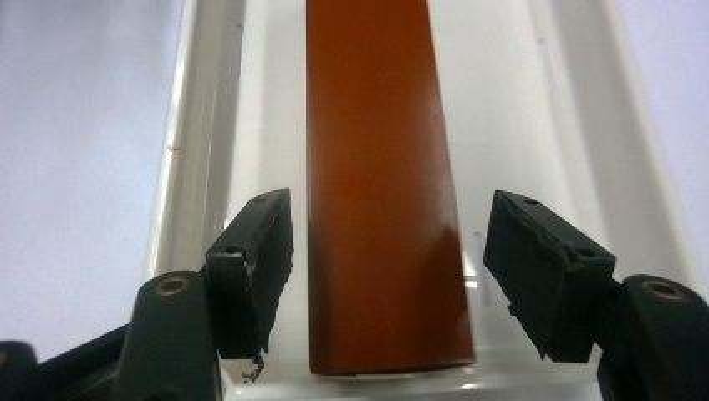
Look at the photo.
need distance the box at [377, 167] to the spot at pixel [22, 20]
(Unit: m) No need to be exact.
Around 0.20 metres
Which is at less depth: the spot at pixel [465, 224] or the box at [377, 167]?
The box at [377, 167]
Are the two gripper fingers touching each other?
No, they are apart.
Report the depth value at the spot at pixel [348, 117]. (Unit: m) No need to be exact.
Around 0.13 metres
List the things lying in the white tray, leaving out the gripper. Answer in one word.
Box
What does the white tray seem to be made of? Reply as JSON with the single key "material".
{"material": "plastic"}
